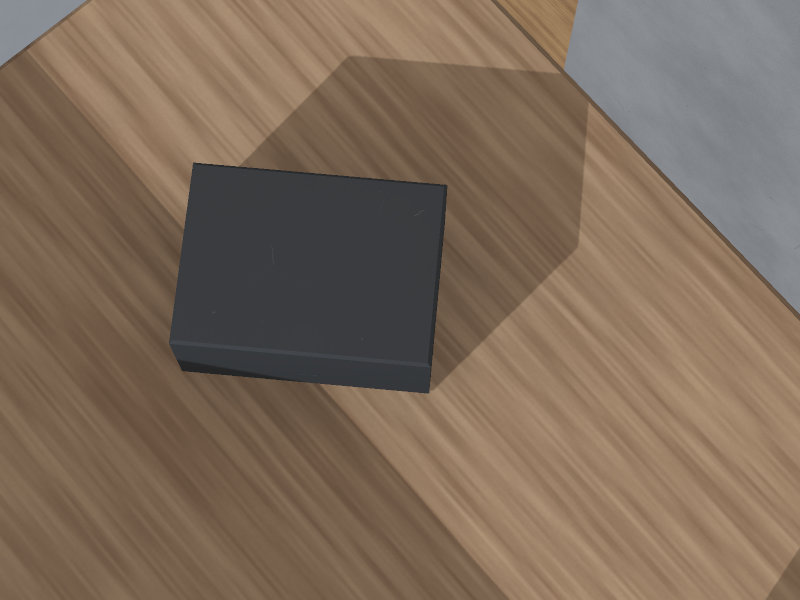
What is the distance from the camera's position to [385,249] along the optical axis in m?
0.449

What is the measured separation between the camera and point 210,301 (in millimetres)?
445

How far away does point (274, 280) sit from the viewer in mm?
447

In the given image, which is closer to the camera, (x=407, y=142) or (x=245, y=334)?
(x=245, y=334)

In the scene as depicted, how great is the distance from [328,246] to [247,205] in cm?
2.3

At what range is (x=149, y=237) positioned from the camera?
481 mm

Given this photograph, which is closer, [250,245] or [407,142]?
[250,245]

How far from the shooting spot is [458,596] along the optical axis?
45.4 centimetres

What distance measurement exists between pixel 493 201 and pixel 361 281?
0.179 feet

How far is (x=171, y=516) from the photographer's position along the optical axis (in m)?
0.460

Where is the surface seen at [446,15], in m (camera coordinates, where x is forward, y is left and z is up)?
(0.498, -0.013, 0.078)

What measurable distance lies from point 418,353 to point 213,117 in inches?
3.77

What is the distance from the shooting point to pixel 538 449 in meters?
0.465

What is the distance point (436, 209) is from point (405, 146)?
4.1 cm

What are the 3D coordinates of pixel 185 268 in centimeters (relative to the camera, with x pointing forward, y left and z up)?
(44.8, 5.3, 0.8)

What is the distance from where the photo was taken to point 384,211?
0.452m

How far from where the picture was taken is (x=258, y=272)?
0.447 meters

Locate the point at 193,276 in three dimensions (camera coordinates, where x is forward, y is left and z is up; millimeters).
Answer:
(447, 51, 6)

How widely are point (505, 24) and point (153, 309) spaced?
123 millimetres

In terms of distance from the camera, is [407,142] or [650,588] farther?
[407,142]

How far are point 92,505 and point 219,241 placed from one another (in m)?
0.075
